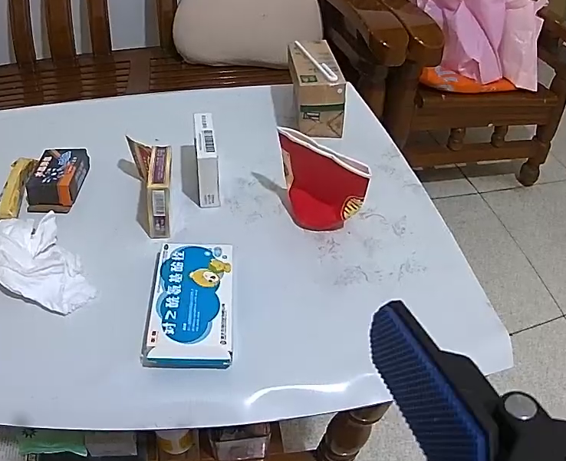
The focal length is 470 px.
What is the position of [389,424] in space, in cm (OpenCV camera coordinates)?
(21.6, 36.9, 84.0)

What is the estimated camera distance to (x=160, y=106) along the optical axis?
611 mm

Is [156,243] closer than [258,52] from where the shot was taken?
Yes

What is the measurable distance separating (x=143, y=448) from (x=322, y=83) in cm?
52.2

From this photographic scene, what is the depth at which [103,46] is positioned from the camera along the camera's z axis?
1275 mm

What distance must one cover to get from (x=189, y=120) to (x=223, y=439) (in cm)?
42.2

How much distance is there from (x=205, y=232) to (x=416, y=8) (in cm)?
85.6

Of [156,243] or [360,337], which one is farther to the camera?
[156,243]

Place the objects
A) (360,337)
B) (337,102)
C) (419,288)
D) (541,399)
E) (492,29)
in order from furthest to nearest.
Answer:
1. (492,29)
2. (541,399)
3. (337,102)
4. (419,288)
5. (360,337)

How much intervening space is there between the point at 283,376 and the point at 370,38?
78.8 centimetres

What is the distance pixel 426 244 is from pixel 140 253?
26.7 cm

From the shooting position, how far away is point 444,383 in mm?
85

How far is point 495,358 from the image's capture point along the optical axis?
0.355 meters

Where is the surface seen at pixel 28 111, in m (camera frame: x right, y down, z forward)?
(-0.361, -0.169, 0.591)

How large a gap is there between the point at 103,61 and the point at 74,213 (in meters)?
0.997

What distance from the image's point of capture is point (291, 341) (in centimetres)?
35.7

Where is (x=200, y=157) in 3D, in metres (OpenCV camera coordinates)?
(-0.074, -0.066, 0.421)

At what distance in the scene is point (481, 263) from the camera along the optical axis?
1.166 metres

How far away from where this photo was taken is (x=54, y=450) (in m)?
0.528

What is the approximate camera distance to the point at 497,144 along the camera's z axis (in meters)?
1.289

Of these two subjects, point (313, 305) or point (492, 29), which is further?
point (492, 29)

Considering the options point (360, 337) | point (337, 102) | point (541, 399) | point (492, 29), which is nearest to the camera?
point (360, 337)

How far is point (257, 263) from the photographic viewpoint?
413mm
